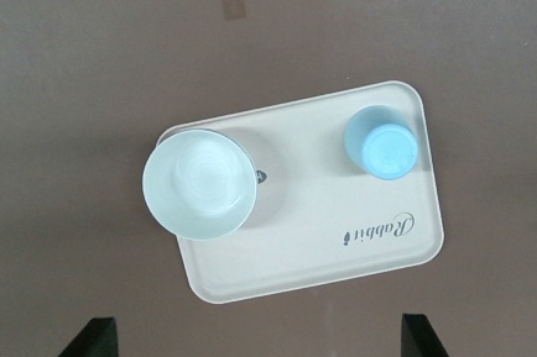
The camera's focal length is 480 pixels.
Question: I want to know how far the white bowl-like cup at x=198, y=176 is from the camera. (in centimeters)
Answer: About 54.1 cm from the camera.

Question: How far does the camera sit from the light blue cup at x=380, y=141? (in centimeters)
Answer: Roughly 46.3 cm.

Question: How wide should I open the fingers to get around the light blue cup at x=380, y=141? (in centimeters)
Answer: Probably around 6.4 cm.

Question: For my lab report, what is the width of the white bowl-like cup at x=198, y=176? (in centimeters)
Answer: Around 11.9 cm across.

